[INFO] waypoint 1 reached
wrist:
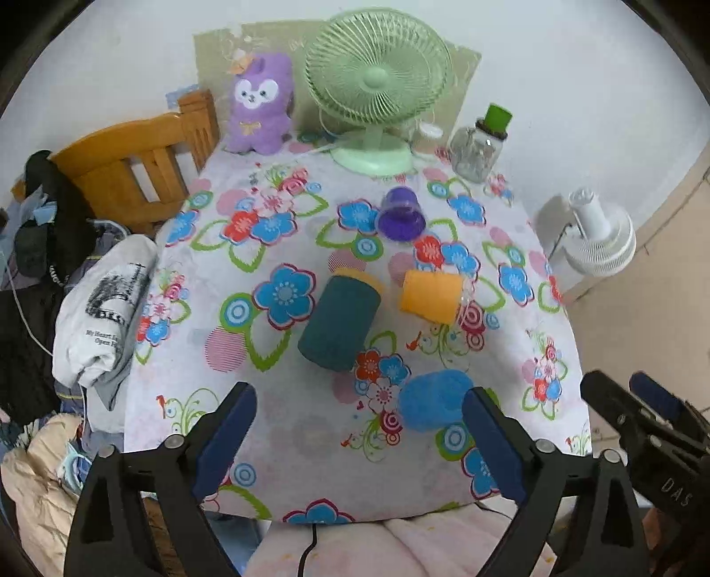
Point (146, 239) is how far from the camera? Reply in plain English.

The camera is 53.1 cm from point (146, 239).

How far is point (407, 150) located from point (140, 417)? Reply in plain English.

Looks like 67.8 cm.

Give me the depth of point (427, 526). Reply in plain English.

The camera is 20.5 cm from point (427, 526).

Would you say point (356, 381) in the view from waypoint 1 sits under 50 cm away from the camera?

yes

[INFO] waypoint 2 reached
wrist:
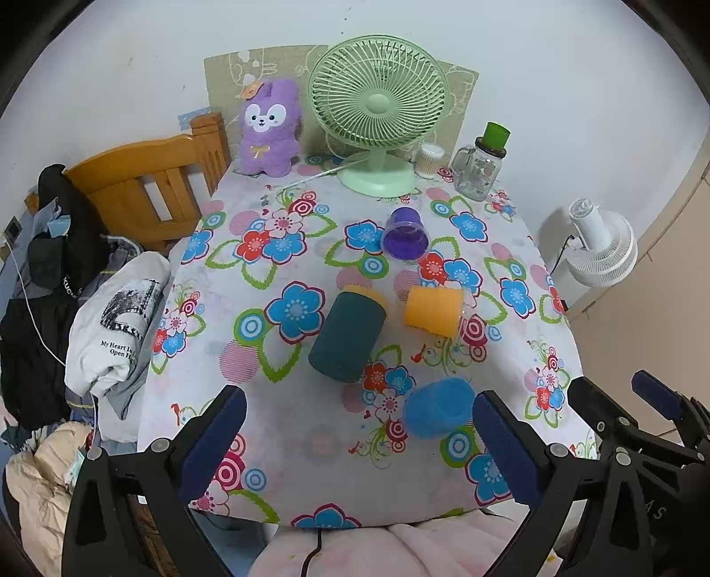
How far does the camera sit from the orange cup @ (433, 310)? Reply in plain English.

It's roughly 33.3 cm from the lens.

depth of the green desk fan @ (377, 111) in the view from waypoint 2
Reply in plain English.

Its depth is about 32.7 cm.

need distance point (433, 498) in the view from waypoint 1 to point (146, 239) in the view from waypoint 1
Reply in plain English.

They're about 80.1 cm apart.

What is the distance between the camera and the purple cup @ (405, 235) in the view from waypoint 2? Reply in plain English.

The depth is 46.6 cm.

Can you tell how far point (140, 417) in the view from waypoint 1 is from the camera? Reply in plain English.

Depth: 24.7 cm.

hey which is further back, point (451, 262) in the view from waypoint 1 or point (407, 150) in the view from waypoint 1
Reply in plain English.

It's point (407, 150) in the view from waypoint 1.

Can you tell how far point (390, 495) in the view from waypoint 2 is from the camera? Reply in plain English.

I'd say 26.5 cm.

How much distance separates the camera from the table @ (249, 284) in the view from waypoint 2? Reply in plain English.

That's 39.0 cm.

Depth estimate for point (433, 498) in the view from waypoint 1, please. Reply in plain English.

Depth: 25.9 cm.

